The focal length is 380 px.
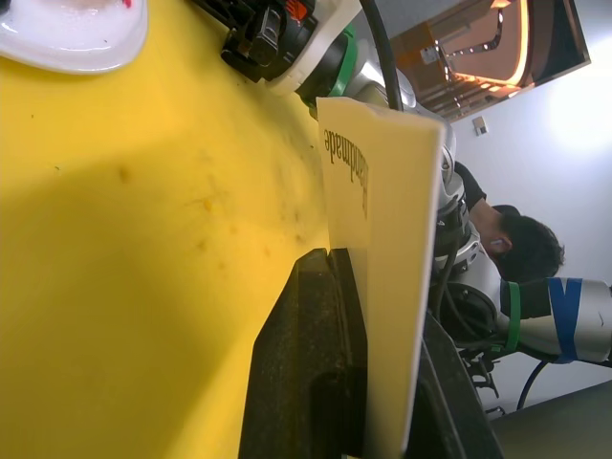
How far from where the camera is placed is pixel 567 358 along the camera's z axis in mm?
302

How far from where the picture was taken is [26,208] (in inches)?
3.98

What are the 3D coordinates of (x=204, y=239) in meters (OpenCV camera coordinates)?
(-0.044, 0.004, 0.161)

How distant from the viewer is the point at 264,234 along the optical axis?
8.22 inches

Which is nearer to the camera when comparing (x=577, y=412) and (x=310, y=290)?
(x=310, y=290)

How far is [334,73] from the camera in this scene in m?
0.245

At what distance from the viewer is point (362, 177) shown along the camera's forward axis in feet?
0.208

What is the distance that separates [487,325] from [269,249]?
222 millimetres

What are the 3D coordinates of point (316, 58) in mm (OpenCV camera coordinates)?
(6, -103, 227)

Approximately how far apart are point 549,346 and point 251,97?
11.91 inches

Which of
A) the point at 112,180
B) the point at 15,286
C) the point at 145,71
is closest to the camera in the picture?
the point at 15,286

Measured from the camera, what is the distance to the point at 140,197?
0.445ft

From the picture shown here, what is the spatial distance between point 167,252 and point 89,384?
0.051m

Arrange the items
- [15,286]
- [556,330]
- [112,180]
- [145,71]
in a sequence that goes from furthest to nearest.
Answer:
[556,330]
[145,71]
[112,180]
[15,286]

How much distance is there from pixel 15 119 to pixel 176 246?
0.208ft

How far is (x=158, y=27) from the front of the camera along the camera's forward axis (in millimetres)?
180

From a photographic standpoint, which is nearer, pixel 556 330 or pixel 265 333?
pixel 265 333

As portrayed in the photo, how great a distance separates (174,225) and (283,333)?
0.323ft

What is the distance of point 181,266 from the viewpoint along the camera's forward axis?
0.472ft

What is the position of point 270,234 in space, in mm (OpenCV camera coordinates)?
(-21, 3, 215)

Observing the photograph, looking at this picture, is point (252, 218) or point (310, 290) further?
point (252, 218)

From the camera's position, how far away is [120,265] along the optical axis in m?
0.120

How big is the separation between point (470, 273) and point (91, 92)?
31.1cm
